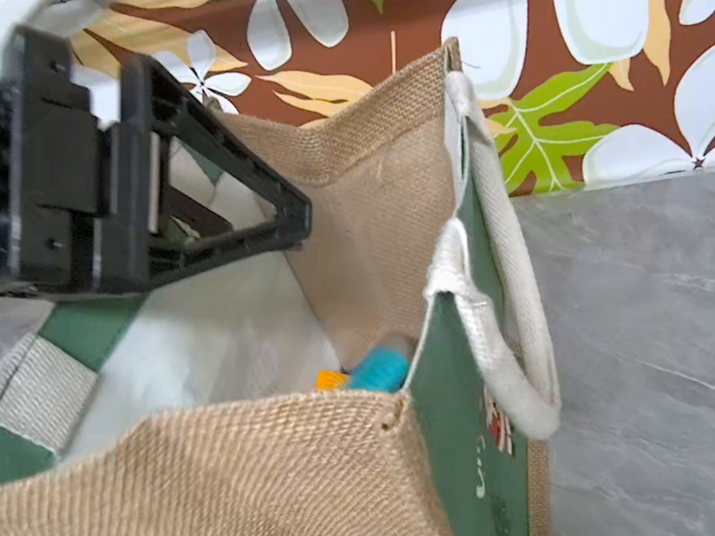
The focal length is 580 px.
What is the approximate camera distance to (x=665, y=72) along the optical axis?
0.556 metres

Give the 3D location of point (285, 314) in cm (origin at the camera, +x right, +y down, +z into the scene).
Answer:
(-4.6, 3.1, 39.8)

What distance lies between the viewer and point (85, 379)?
25.6cm

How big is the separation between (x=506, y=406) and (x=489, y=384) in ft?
0.052

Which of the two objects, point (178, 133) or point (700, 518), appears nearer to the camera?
point (178, 133)

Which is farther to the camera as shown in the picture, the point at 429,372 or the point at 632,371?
the point at 632,371

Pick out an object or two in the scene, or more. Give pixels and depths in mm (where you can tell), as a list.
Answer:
- pouch (235, 532): 220 mm
- white handle (524, 332)

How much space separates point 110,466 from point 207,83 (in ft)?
1.705

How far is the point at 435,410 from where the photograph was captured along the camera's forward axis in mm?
159

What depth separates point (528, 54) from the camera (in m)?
0.571

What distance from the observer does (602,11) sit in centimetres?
53.9

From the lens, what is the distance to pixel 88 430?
24.8 centimetres

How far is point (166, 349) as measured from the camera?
0.293 meters

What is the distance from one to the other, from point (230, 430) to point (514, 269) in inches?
5.27

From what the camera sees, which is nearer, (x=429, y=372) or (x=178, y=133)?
(x=429, y=372)

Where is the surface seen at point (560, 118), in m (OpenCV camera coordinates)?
(0.210, -0.139, 0.600)

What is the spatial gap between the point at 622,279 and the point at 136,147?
1.404ft

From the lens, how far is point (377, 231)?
1.143 feet
